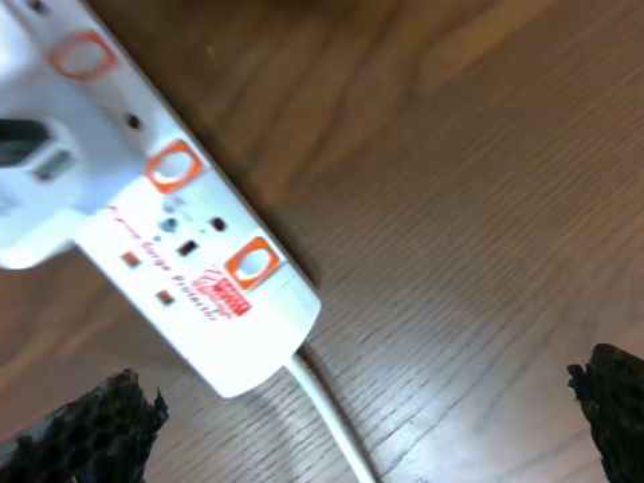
<question>Which of the surface at (572, 381) or the surface at (103, 36) is the shorter distance from the camera?</question>
<answer>The surface at (103, 36), by the look of it.</answer>
